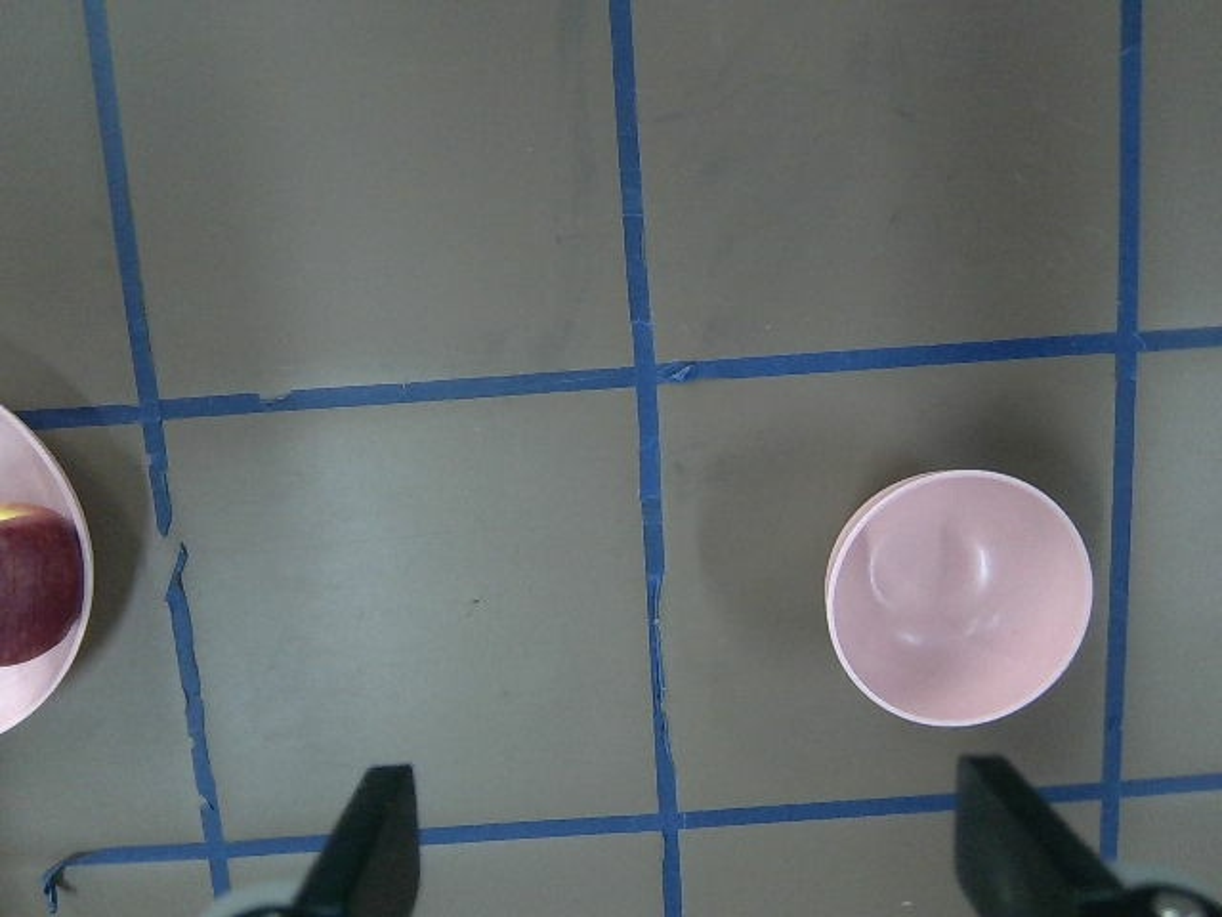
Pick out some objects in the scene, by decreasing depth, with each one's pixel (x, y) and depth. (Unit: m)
pink bowl: [955, 597], 0.443 m
pink bowl: [29, 474], 0.423 m
red apple: [41, 556], 0.389 m

